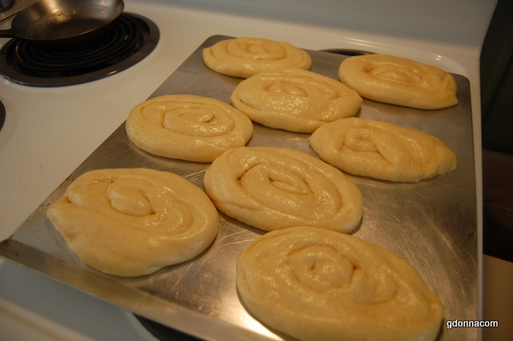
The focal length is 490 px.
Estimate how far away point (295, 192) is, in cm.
40.4
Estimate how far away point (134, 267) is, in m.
0.35
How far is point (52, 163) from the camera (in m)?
0.44
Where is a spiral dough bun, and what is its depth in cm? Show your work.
Location: (134, 219)
Endpoints: (47, 214), (218, 223)
Span in the image = √((218 - 47)² + (223 - 214)²) = 171 px
Real span ≈ 13.0 cm
Depth = focal length × real span / span in the image = 490 × 13.0 / 171 = 37.3 cm
